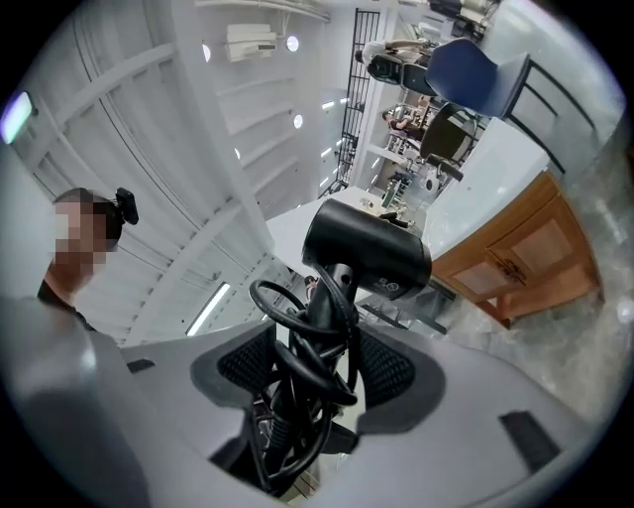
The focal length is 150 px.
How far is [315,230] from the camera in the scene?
11.5 cm

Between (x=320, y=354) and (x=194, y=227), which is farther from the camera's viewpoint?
(x=194, y=227)

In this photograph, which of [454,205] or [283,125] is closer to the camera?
[454,205]

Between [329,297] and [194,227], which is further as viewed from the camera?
[194,227]

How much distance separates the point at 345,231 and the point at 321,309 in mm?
60

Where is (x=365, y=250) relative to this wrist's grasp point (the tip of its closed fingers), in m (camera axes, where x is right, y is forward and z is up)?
(0.044, 0.006, 0.053)

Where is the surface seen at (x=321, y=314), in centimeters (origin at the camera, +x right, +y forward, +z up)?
(0.3, 9.7, -4.4)

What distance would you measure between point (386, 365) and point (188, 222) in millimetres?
2220

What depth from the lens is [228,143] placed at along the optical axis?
1236mm

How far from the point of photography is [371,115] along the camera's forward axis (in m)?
4.271

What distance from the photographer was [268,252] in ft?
10.629

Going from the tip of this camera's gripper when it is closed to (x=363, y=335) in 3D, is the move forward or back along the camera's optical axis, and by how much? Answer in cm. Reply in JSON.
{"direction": "back", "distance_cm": 2.8}

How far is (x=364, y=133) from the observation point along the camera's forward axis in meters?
4.936

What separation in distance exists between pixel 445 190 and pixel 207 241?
2.387 metres

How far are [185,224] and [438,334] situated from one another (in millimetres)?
2935

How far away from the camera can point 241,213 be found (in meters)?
2.178

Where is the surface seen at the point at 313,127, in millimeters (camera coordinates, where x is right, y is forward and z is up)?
(-169, 5269, 5167)

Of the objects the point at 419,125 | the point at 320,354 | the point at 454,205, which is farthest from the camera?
the point at 419,125

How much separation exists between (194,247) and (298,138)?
5958mm

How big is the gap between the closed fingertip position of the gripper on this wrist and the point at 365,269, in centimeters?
5.9

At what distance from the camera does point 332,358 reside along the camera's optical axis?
0.268 feet

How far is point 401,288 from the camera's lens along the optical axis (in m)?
0.115

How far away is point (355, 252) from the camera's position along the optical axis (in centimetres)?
11.4

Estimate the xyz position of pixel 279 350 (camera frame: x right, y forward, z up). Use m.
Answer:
(-0.022, 0.076, -0.059)

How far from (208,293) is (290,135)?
607.5 centimetres

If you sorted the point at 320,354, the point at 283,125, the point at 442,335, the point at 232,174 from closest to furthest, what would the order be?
the point at 320,354 → the point at 442,335 → the point at 232,174 → the point at 283,125

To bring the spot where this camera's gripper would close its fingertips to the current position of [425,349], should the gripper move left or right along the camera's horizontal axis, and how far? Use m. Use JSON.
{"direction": "right", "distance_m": 0.054}
